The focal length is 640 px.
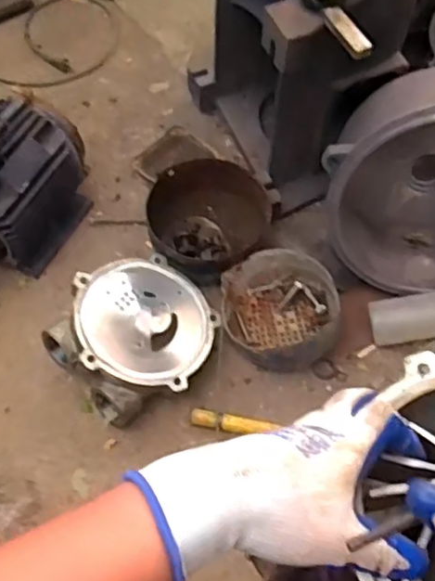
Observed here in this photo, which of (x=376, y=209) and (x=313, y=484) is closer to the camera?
(x=313, y=484)

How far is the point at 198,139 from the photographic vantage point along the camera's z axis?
117.2cm

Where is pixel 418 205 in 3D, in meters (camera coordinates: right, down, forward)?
(0.320, -0.135, 1.034)

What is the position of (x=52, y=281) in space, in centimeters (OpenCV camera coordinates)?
(-26.3, -1.4, 101.6)

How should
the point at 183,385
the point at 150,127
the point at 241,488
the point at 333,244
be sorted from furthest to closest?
1. the point at 150,127
2. the point at 333,244
3. the point at 183,385
4. the point at 241,488

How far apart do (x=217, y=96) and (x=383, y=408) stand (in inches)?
35.52

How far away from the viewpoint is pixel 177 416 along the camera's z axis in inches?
35.90

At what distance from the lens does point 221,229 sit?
1.08m

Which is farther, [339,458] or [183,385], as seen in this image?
[183,385]

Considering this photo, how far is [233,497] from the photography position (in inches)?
13.92

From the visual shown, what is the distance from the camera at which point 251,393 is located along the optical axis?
0.94 meters

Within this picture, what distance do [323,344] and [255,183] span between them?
0.30 metres

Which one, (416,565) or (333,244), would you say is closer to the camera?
(416,565)

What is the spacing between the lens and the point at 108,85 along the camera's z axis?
4.117 feet

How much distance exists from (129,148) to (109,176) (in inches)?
2.86

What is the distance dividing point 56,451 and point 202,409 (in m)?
0.21

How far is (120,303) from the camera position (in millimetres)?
903

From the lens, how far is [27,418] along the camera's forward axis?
91.1cm

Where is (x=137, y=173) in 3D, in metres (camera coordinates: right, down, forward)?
(-0.142, -0.207, 1.138)

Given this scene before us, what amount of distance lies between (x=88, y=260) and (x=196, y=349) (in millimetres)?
260

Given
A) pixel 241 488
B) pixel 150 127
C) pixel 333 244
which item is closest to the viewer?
pixel 241 488

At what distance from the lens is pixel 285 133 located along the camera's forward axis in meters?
1.05

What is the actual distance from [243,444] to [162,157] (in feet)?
2.80
